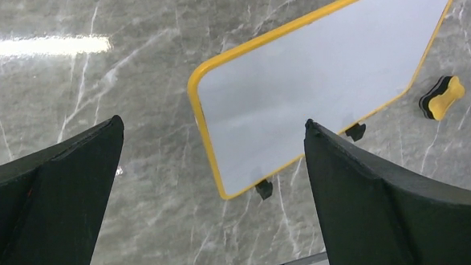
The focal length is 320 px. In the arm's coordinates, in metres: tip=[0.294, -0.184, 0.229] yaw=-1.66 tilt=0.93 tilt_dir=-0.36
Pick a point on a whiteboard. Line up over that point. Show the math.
Whiteboard: pixel (332, 67)
Going straight down, the gripper lands at: (156, 105)
Offset right in the image ~ 0.144 m
Offset up in the image ~ 0.039 m
Image right, in the arm's axes = (cos(yaw), sin(yaw)) = (cos(-1.66), sin(-1.66)) = (-0.089, -0.996)
Image up, in the arm's axes = (-sin(yaw), cos(yaw)) = (0.996, -0.089)
Move = offset right * image right + offset up * image up = 0.144 * (-0.089, -0.996) + 0.039 * (0.996, -0.089) = (0.026, -0.147) m
New position = tip + move = (0.294, -0.184) + (0.026, -0.147) = (0.320, -0.331) m
Length of the move = sqrt(0.026**2 + (-0.147)**2) = 0.149 m
Lined up before moving (within 0.02 m)? 0.149 >= 0.02, so no
